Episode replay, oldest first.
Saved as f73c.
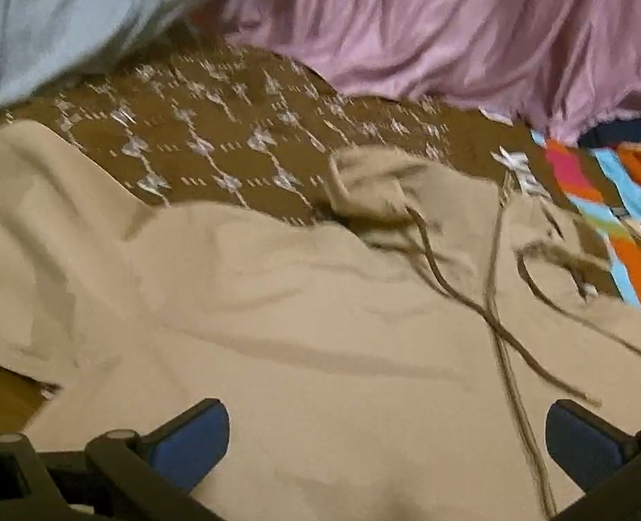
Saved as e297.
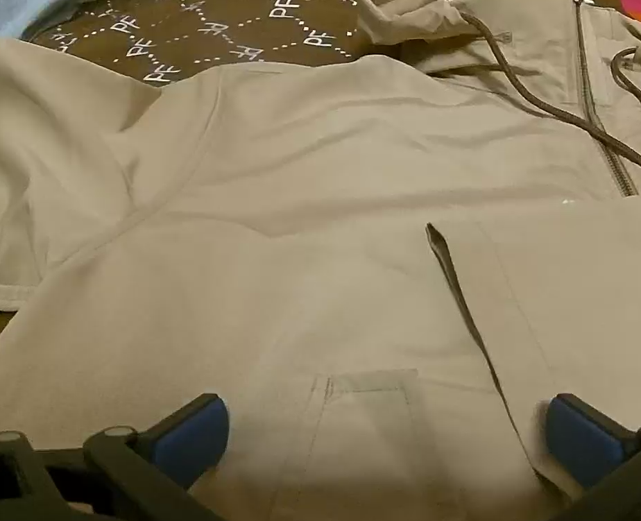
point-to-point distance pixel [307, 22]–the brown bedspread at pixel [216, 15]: 4.0 inches
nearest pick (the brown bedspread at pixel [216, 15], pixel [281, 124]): pixel [281, 124]
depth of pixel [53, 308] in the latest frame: 6.3 inches
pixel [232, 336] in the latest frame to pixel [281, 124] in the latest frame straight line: 5.9 inches
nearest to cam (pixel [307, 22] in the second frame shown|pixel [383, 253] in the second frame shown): pixel [383, 253] in the second frame shown
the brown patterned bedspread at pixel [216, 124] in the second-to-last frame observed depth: 23.3 inches
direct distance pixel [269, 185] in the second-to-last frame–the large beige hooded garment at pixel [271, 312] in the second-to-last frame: 8.4 inches
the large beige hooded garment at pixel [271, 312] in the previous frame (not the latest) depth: 12.9 inches
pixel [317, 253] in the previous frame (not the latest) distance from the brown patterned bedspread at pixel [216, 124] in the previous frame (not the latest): 10.8 inches
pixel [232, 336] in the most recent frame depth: 6.3 inches
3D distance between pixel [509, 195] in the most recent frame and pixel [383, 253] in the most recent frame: 3.2 inches
